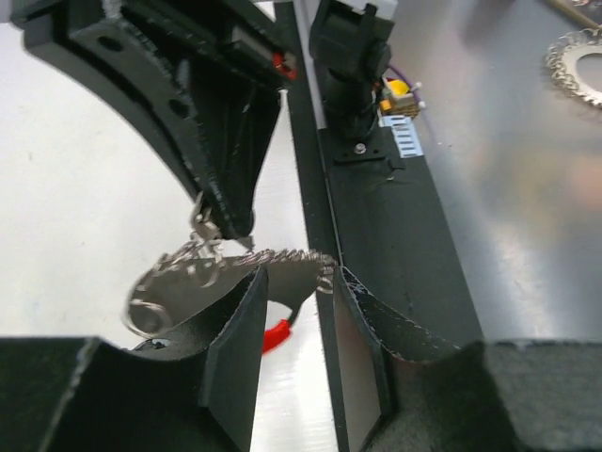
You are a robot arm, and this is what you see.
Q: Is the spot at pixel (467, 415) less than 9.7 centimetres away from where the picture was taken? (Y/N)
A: Y.
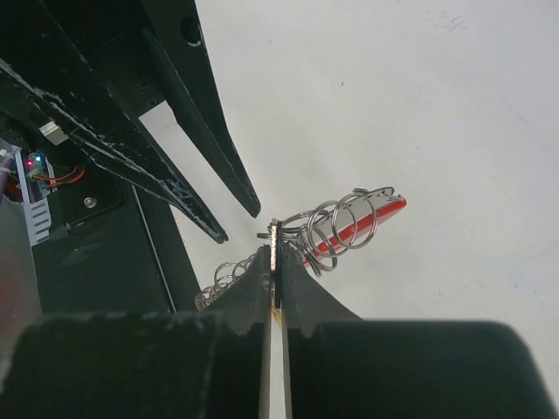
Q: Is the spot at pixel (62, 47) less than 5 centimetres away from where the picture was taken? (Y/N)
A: N.
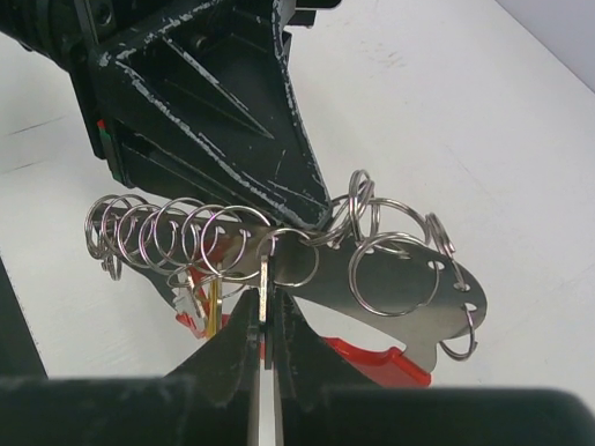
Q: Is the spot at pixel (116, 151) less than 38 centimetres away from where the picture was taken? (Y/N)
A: Y.
